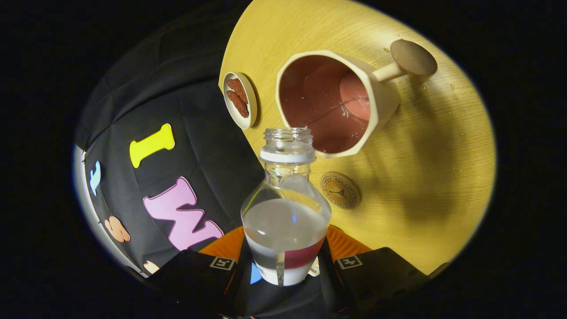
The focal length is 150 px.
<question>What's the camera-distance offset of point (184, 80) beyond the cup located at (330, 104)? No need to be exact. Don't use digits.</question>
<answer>forty-two centimetres</answer>
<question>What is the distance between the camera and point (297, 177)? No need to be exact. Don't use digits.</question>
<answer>nine centimetres</answer>
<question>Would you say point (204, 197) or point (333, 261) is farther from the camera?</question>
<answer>point (204, 197)</answer>
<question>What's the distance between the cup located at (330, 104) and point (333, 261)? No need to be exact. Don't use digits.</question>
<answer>seventeen centimetres</answer>
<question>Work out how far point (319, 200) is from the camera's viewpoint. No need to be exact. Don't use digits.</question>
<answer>nine centimetres</answer>
